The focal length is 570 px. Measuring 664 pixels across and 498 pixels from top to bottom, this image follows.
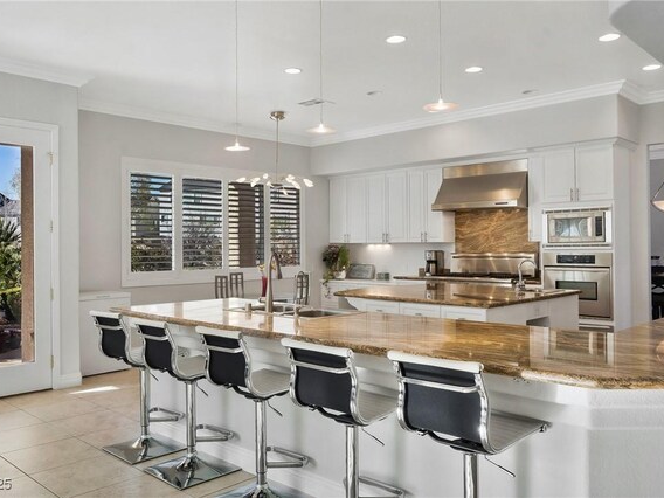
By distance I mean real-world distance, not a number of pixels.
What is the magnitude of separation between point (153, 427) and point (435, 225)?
14.9 feet

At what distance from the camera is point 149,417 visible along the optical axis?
3.84m

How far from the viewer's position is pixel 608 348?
233cm

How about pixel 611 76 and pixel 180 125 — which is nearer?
pixel 611 76

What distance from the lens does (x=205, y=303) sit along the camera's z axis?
442 cm

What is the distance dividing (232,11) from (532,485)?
3356 millimetres

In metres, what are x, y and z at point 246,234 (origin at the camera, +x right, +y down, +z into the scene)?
(-1.15, -0.20, 7.57)

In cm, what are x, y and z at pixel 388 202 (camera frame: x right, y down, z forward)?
(79, -64, 795)

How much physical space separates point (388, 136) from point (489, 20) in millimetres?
3476

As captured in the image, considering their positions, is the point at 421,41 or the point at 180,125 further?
the point at 180,125

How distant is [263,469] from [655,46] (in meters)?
3.60

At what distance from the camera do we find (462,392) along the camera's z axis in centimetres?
198

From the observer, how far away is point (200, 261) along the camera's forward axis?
7.05 metres

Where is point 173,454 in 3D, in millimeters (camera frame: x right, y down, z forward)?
(-1037, 1342, 3698)

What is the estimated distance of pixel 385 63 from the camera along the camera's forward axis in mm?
4992

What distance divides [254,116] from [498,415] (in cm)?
539

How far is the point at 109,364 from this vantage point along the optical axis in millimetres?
5979

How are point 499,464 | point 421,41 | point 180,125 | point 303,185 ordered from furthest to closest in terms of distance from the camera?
point 303,185 → point 180,125 → point 421,41 → point 499,464

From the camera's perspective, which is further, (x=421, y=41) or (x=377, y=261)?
(x=377, y=261)

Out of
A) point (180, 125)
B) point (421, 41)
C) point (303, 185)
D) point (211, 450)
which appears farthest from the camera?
point (303, 185)

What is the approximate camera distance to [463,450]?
2.02 m

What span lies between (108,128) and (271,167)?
7.75 ft

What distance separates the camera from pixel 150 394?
165 inches
